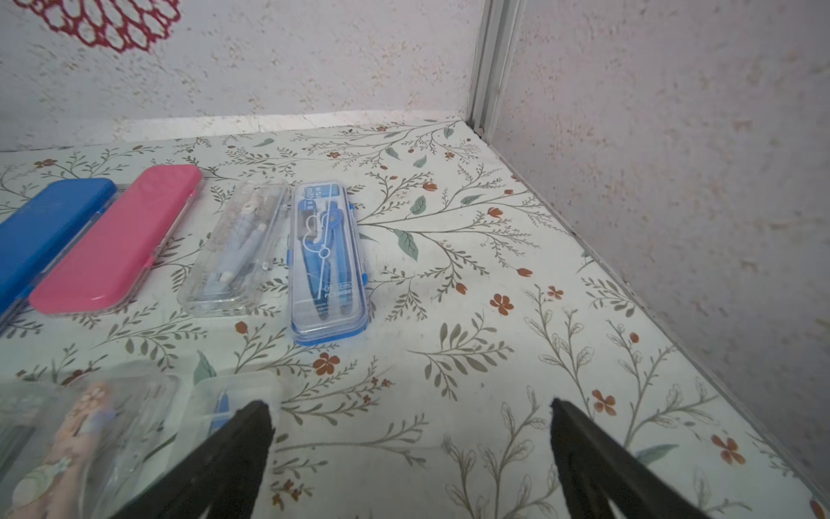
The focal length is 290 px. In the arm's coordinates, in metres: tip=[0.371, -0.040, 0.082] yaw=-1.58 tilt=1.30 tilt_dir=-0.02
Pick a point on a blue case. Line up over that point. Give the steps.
Blue case: pixel (84, 197)
Going straight down, the gripper lands at: (408, 480)
Offset right in the image ≈ -0.287 m
Offset up in the image ≈ 0.180 m
Image right, in the arm's axes = (cos(yaw), sin(yaw)) = (cos(-1.58), sin(-1.58)) = (-0.009, -1.000)
Image up, in the arm's axes = (-sin(yaw), cos(yaw)) = (1.000, -0.009)
Move = offset right × image right + offset up × image up = -0.287 × (-0.009, -1.000) + 0.180 × (1.000, -0.009) = (0.183, 0.285) m
New position = tip + move = (0.371, -0.040) + (0.183, 0.285) = (0.554, 0.245) m
Length of the move = √(0.183² + 0.285²) = 0.339 m
Lined up before moving (within 0.02 m)? 0.339 ≥ 0.02, so no
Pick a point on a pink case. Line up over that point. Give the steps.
Pink case: pixel (99, 274)
Going straight down, the gripper lands at: (408, 480)
Offset right in the image ≈ -0.212 m
Offset up in the image ≈ 0.099 m
Image right, in the arm's axes = (cos(yaw), sin(yaw)) = (cos(-1.58), sin(-1.58)) = (-0.009, -1.000)
Image up, in the arm's axes = (-sin(yaw), cos(yaw)) = (1.000, -0.009)
Move = offset right × image right + offset up × image up = -0.212 × (-0.009, -1.000) + 0.099 × (1.000, -0.009) = (0.101, 0.211) m
New position = tip + move = (0.371, -0.040) + (0.101, 0.211) = (0.472, 0.171) m
Length of the move = √(0.101² + 0.211²) = 0.234 m
Lined up before moving (within 0.02 m)? 0.234 ≥ 0.02, so no
